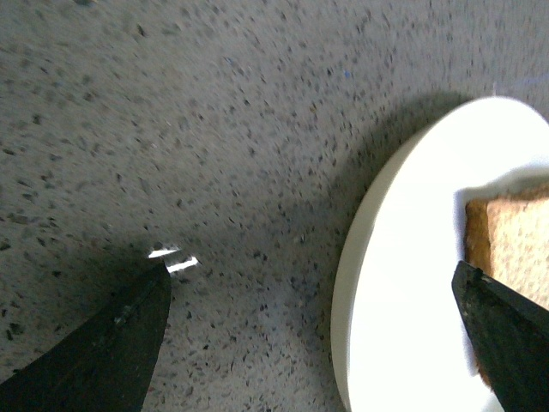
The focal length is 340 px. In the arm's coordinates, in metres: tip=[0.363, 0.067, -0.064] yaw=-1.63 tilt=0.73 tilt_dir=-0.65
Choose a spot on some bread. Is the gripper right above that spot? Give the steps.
Bread: pixel (508, 227)
Where the gripper would land: (273, 265)
Error right in the image: about 0.120 m
Error up in the image: about 0.017 m
Image right, in the arm's axes = (cos(yaw), sin(yaw)) = (cos(-1.63), sin(-1.63)) = (-0.059, -0.998)
Image up, in the arm's axes = (-sin(yaw), cos(yaw)) = (0.998, -0.059)
Move = error right * image right + error up * image up = 0.120 * (-0.059, -0.998) + 0.017 * (0.998, -0.059) = (0.010, -0.121) m
New position = tip + move = (0.363, 0.067) + (0.010, -0.121) = (0.373, -0.054) m
Length of the move = sqrt(0.010^2 + (-0.121)^2) = 0.121 m
Lined up (within 0.02 m)? 0.121 >= 0.02, so no
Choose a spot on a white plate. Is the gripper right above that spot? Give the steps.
White plate: pixel (401, 351)
Where the gripper would land: (273, 265)
Error right in the image: about 0.070 m
Error up in the image: about -0.041 m
Image right, in the arm's axes = (cos(yaw), sin(yaw)) = (cos(-1.63), sin(-1.63)) = (-0.059, -0.998)
Image up, in the arm's axes = (-sin(yaw), cos(yaw)) = (0.998, -0.059)
Move = error right * image right + error up * image up = 0.070 * (-0.059, -0.998) + (-0.041) * (0.998, -0.059) = (-0.045, -0.067) m
New position = tip + move = (0.363, 0.067) + (-0.045, -0.067) = (0.318, 0.000) m
Length of the move = sqrt((-0.045)^2 + (-0.067)^2) = 0.081 m
Lined up (within 0.02 m)? 0.081 >= 0.02, so no
